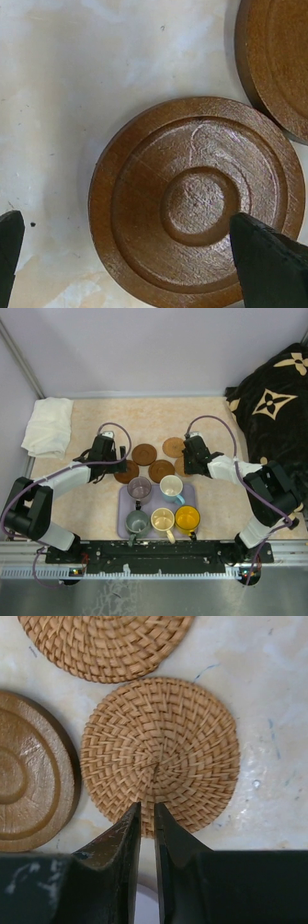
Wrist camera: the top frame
- Approach-axis distance from fingertips to the dark wooden coaster @ x=198, y=203, please. Use centimetres.
- 2.4 centimetres.
- sideways offset the dark wooden coaster @ x=198, y=203 vs gripper
Use centimetres.
- Right by 3.6 centimetres.
